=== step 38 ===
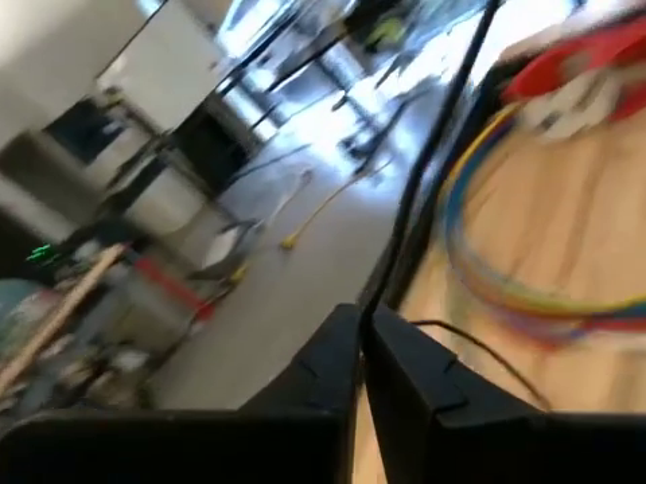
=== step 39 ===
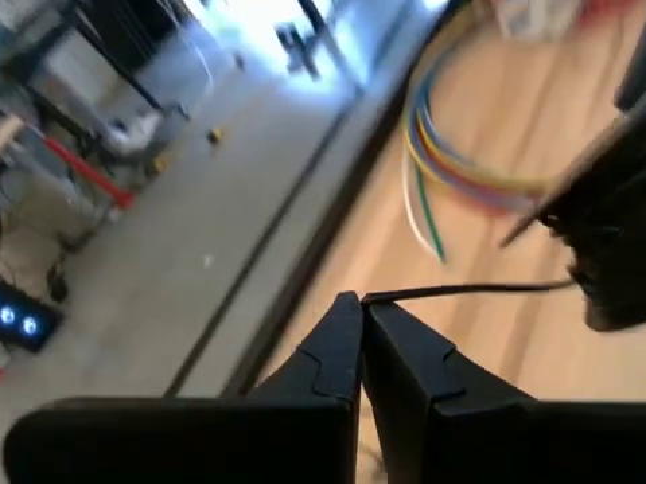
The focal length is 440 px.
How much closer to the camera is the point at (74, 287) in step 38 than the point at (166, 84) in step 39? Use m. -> 1.25 metres
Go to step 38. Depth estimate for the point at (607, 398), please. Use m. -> 0.24 metres
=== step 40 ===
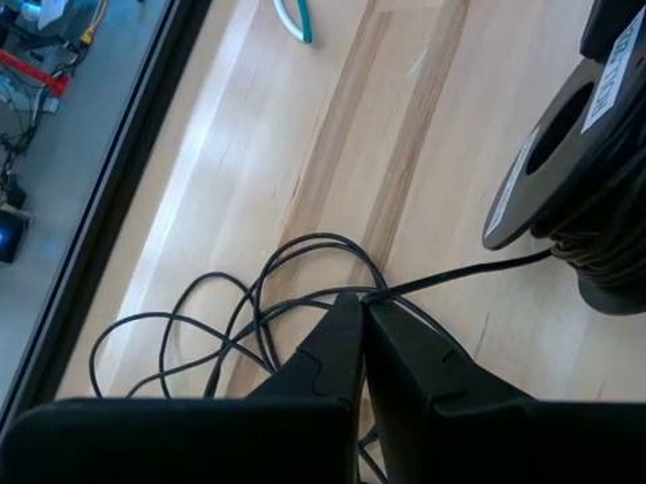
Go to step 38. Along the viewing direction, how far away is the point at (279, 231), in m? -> 3.06 metres
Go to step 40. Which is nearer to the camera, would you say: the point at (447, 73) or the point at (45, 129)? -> the point at (447, 73)
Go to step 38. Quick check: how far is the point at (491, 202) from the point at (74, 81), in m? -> 4.27 metres
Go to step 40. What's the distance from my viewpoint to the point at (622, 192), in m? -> 0.09 metres
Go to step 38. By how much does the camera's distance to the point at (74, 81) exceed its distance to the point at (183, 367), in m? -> 1.09 metres
